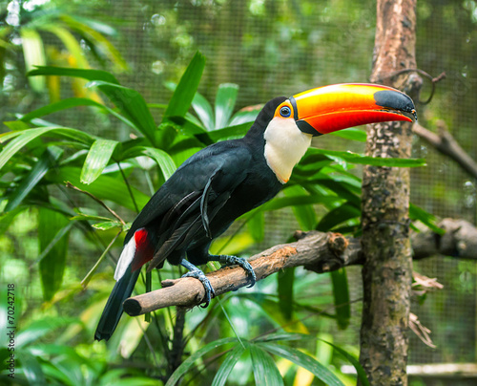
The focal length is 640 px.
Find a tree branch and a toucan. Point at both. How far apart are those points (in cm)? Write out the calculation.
Tree branch: pixel (304, 256), depth ≈ 88.9 cm
Toucan: pixel (238, 183), depth ≈ 84.8 cm
Gap in the image plane ≈ 13.6 cm
Depth gap = 88.9 - 84.8 = 4.1 cm
Total distance = sqrt(gap in the image plane^2 + depth gap^2) = sqrt(13.6^2 + 4.1^2) = 14.2 cm
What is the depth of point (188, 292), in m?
0.679
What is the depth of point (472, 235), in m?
1.155
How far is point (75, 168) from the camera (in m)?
0.934
